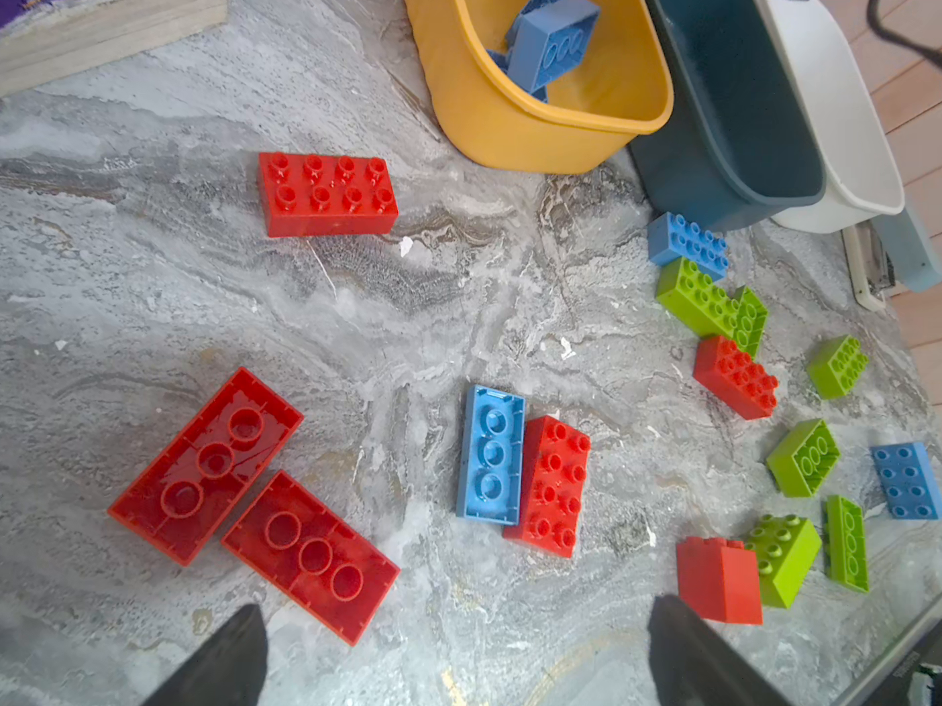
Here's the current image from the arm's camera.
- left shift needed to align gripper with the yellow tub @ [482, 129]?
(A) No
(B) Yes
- (A)
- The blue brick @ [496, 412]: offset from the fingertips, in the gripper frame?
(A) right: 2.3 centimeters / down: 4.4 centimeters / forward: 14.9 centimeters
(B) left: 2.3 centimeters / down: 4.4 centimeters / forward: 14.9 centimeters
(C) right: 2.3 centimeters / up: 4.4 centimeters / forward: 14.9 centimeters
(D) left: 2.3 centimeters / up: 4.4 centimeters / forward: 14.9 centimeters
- (A)
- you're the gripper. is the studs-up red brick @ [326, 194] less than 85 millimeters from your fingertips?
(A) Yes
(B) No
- (B)
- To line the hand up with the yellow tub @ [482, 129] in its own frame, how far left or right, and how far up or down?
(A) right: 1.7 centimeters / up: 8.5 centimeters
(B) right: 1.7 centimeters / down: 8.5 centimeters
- (A)
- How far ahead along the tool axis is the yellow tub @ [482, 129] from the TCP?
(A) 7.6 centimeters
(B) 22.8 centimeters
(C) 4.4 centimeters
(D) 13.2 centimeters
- (B)
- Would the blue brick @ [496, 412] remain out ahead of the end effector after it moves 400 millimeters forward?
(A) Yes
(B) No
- (B)
